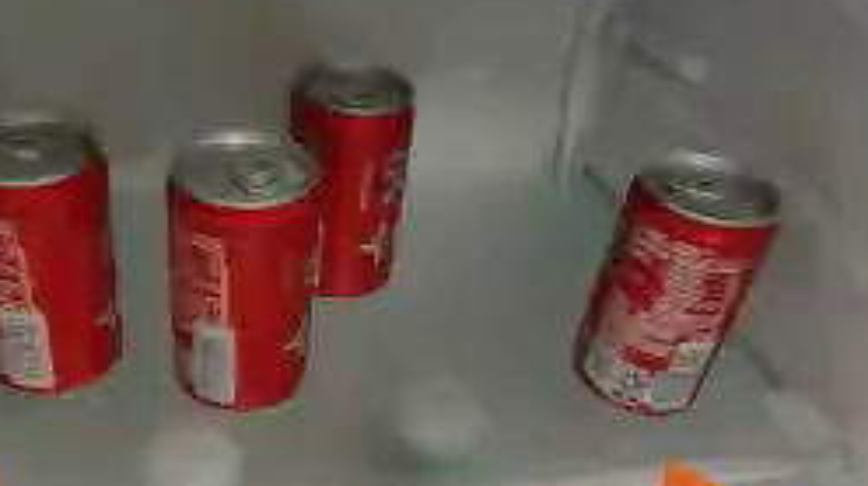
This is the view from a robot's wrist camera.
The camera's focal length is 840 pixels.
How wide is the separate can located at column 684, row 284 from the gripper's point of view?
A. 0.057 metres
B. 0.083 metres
A
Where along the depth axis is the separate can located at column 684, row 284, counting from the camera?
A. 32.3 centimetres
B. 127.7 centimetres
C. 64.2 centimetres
A
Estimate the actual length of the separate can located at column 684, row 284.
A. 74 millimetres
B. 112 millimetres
B
